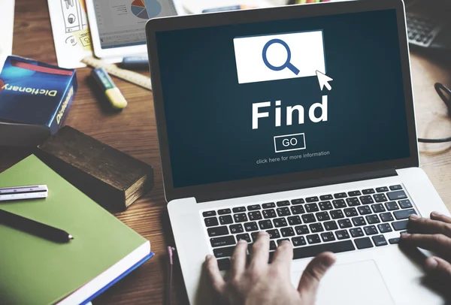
1. The laptop keyboard seen at (313, 222) — how long is it?
[a] 135mm
[b] 273mm
[c] 67mm
[d] 33mm
[b]
2. the depth at the ruler seen at (119, 72)?
[a] 1260mm
[b] 2630mm
[a]
3. Let's figure out how wide the wooden block is.
[a] 25mm
[b] 121mm
[c] 72mm
[d] 43mm
[c]
4. From where the camera stands, is the laptop key seen at (322, 249) or the yellow marker seen at (109, 89) closer?
[a] the laptop key
[b] the yellow marker
[a]
